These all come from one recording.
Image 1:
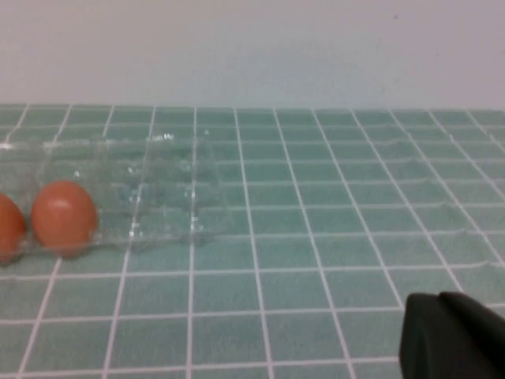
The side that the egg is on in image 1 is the left.
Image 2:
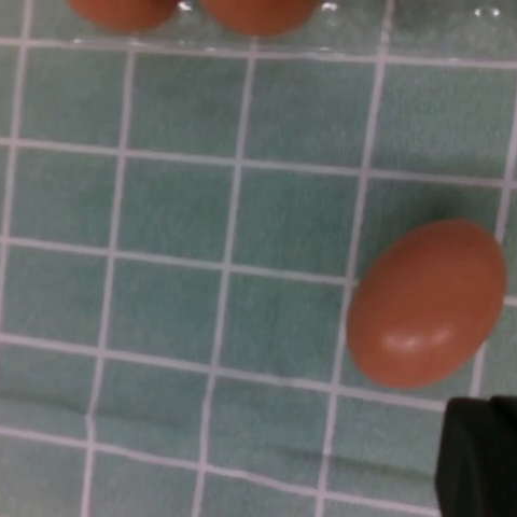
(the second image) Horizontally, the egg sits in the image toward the right.
